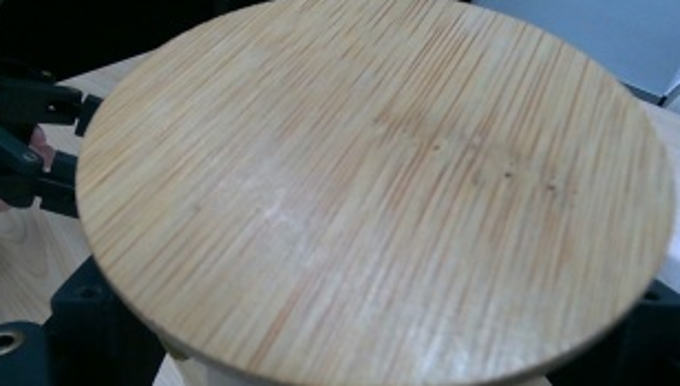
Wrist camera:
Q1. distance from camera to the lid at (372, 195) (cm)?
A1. 6.1cm

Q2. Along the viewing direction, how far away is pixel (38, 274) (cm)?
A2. 26.7cm

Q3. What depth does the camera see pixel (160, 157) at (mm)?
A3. 64mm

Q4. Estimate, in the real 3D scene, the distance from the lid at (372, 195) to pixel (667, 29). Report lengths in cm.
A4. 185.7cm

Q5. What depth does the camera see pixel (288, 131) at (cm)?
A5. 6.9cm

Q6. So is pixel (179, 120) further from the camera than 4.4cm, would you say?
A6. Yep

